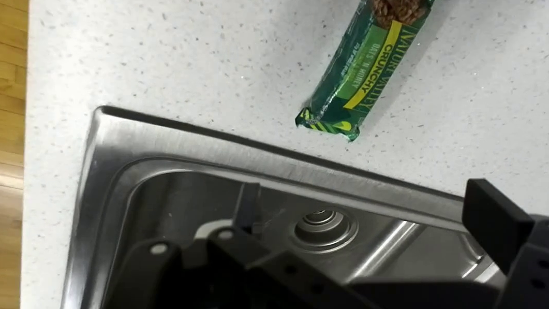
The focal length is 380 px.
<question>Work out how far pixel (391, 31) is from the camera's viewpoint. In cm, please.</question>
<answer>23.0</answer>
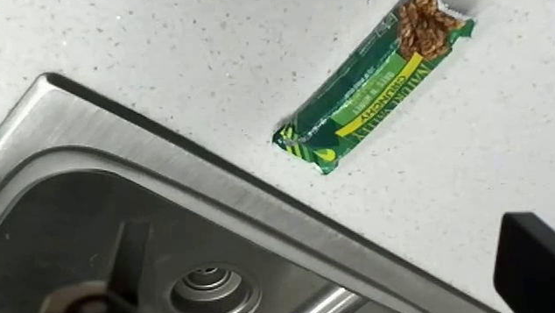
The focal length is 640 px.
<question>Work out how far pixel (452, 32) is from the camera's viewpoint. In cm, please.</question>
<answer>38.1</answer>
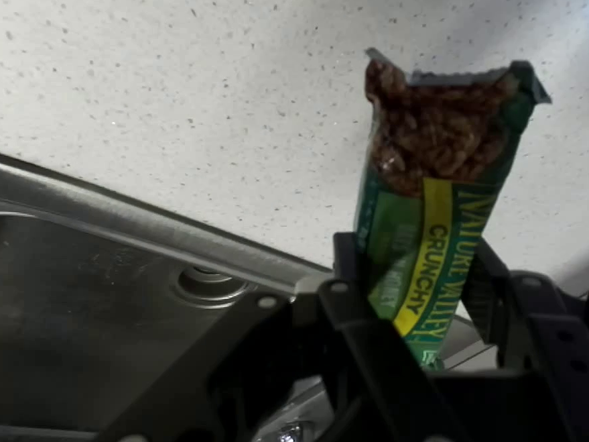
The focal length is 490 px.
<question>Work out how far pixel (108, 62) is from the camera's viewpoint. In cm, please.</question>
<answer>25.1</answer>
